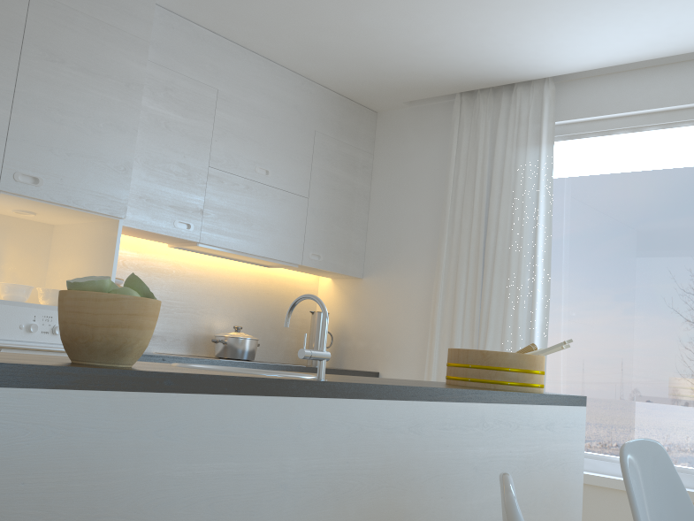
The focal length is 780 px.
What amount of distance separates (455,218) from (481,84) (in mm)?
814

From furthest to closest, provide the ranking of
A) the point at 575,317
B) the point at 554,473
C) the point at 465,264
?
the point at 465,264 → the point at 575,317 → the point at 554,473

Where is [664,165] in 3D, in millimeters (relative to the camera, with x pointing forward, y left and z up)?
(4141, -1688, 503)

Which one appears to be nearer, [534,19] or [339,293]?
[534,19]

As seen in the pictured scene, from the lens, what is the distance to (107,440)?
1431 millimetres

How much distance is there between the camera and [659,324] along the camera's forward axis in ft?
13.2

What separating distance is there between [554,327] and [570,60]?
1.47 m

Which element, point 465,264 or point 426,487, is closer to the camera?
point 426,487

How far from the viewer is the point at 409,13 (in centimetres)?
380

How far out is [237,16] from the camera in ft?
13.1

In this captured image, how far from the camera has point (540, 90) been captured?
4.54 meters

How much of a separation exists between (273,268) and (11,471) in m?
3.84

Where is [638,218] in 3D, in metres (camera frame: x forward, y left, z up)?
(4.19, -1.57, 0.22)

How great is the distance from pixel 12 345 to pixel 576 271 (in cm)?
290

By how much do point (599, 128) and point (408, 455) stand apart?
9.33 ft

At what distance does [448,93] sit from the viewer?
4.86 meters

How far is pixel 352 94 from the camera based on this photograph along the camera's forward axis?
198 inches

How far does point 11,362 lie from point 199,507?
0.49 m

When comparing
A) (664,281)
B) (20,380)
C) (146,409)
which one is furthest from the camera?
(664,281)

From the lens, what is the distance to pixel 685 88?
404cm

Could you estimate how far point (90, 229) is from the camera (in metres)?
3.70

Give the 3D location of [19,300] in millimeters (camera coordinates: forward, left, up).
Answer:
(3466, 1443, -175)

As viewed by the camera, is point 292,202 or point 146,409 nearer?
point 146,409
